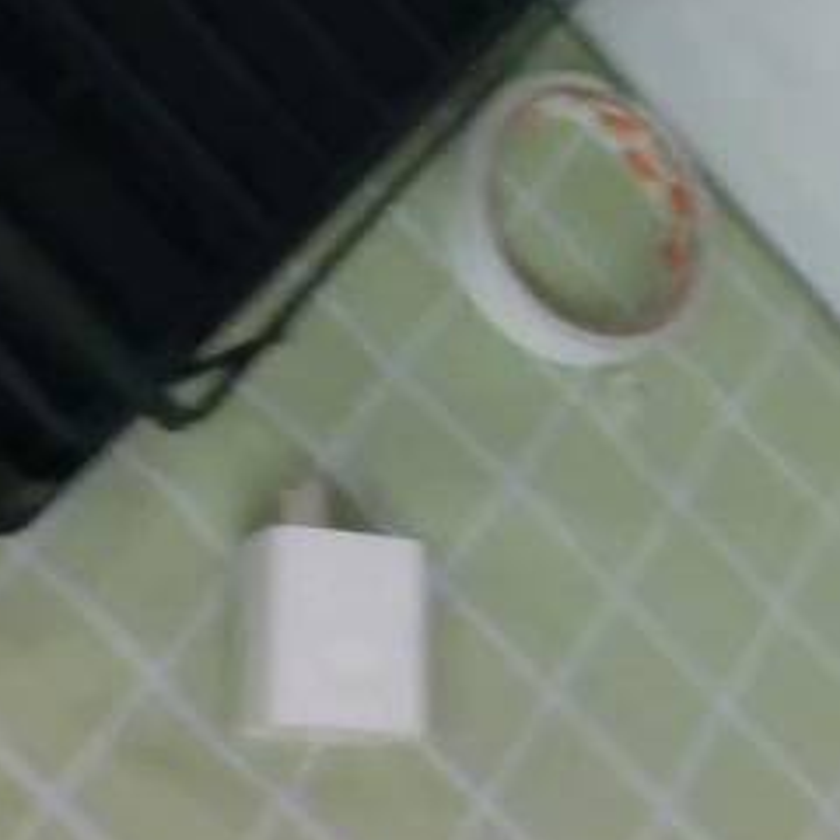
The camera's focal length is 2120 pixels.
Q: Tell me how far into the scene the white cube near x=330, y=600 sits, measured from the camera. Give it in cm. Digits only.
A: 54.3
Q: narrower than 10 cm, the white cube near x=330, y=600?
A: Yes.
